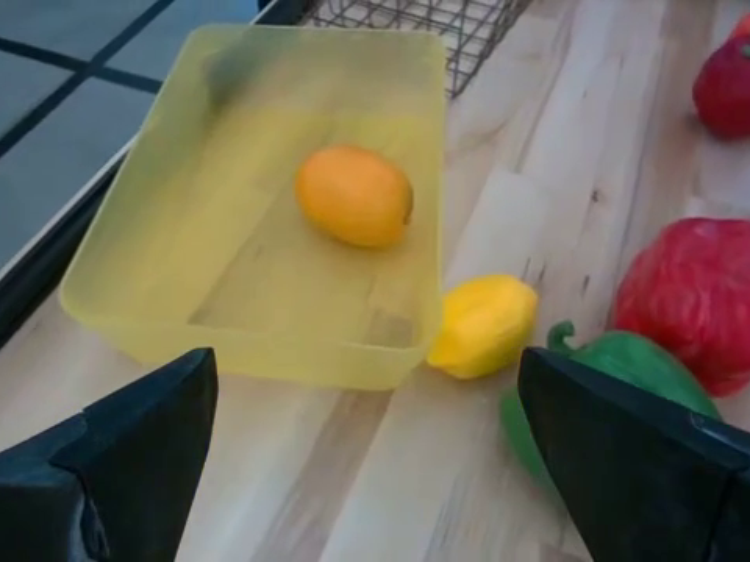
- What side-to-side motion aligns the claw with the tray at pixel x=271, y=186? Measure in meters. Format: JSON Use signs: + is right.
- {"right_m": -0.049}
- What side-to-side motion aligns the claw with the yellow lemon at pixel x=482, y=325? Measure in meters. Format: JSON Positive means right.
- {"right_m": 0.070}
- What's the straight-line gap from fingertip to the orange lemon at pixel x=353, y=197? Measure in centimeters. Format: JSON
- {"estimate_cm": 20.3}
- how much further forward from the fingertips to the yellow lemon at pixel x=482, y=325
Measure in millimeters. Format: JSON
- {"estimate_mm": 136}
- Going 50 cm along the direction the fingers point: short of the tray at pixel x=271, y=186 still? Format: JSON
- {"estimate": false}
